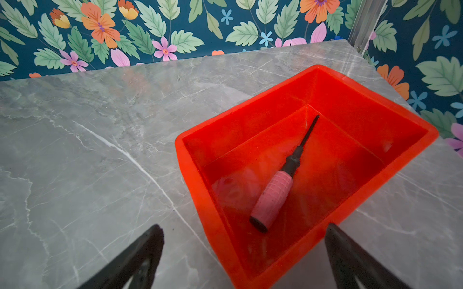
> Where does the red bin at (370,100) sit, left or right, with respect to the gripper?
right
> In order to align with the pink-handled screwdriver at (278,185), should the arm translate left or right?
right
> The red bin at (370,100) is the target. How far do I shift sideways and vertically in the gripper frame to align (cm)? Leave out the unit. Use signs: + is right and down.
[13.4, -5.0]
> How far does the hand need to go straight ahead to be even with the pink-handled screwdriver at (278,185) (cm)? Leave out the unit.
5.9
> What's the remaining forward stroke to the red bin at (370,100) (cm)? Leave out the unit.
10.1
